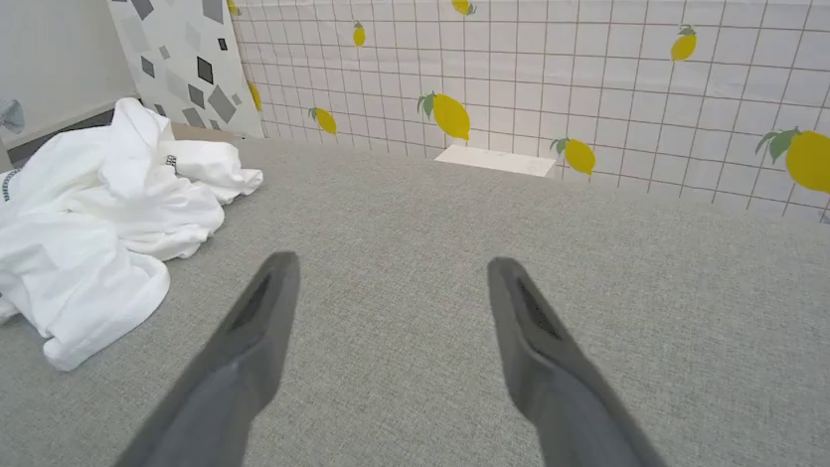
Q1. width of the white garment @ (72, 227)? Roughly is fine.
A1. 175 millimetres

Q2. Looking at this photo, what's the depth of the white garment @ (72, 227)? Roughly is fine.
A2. 301 millimetres

